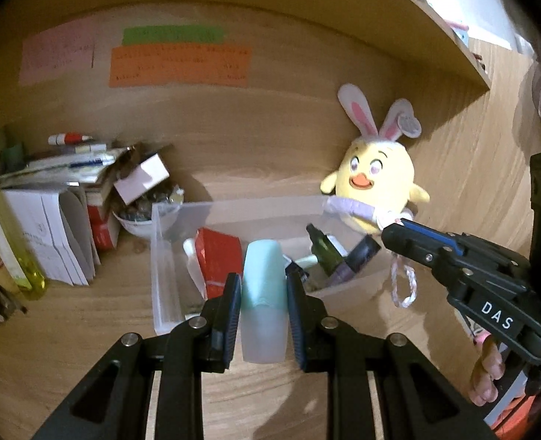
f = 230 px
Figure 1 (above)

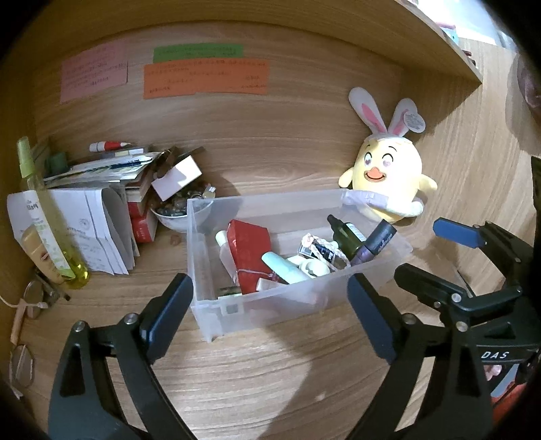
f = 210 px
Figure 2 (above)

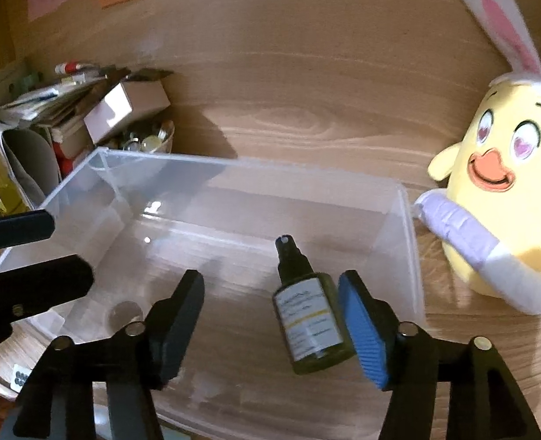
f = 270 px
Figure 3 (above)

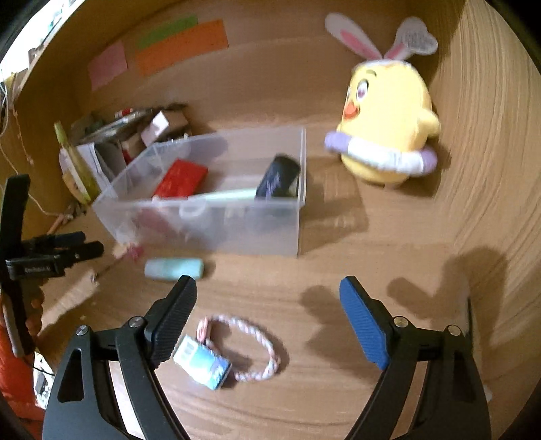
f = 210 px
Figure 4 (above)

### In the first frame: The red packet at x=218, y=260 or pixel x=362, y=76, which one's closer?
red packet at x=218, y=260

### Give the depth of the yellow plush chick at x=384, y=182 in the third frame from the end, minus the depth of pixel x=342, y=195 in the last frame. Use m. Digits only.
0.064

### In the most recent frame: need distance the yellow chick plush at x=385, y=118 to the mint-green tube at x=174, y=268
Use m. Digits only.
0.281

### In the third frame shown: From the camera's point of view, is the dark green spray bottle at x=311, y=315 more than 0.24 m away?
no

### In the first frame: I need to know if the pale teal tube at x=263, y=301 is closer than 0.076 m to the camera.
no

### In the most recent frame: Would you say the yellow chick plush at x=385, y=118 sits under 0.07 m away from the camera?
no

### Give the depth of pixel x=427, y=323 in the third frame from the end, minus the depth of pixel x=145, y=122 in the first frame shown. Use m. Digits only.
-0.078

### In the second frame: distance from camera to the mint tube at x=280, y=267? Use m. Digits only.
0.238

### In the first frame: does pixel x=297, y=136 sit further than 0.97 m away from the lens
no

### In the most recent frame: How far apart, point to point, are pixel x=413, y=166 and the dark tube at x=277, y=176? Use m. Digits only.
0.150

